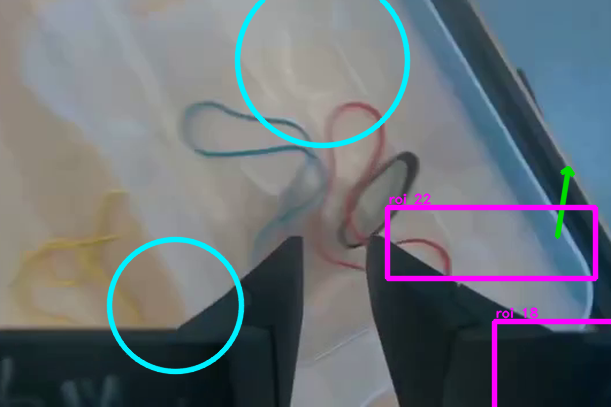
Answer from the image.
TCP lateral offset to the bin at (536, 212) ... right by 130 mm
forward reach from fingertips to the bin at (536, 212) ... 104 mm
